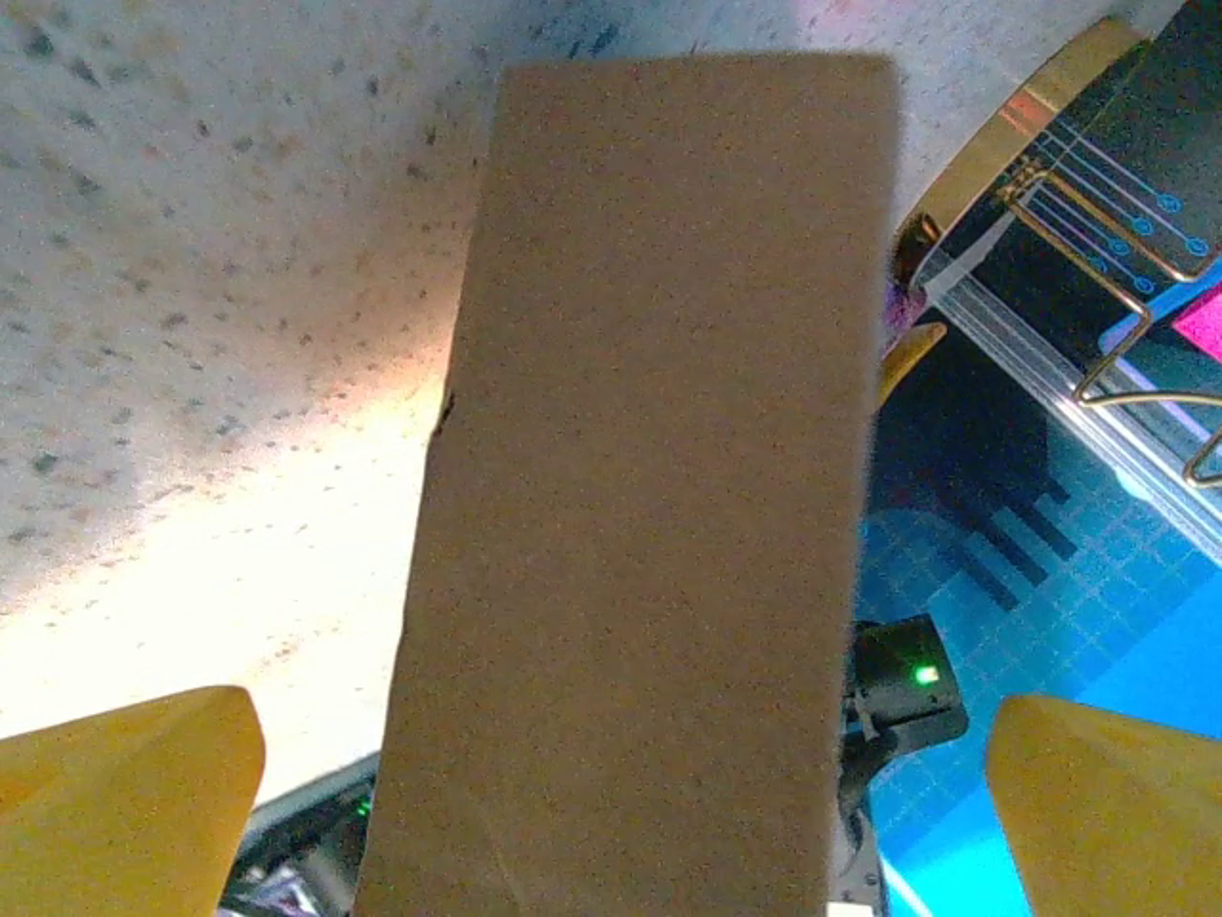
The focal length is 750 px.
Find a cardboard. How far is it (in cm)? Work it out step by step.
Pixel: (613, 726)
Edge pixels: (428, 467), (857, 511)
Apparent size = √((857 − 428)² + (511 − 467)²) = 431 px
Actual size ≈ 5.1 cm
Depth = focal length × actual size / apparent size = 750 × 5.1 / 431 = 8.9 cm
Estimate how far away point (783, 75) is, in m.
0.086
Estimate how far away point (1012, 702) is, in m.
0.089
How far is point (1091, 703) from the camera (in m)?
0.776
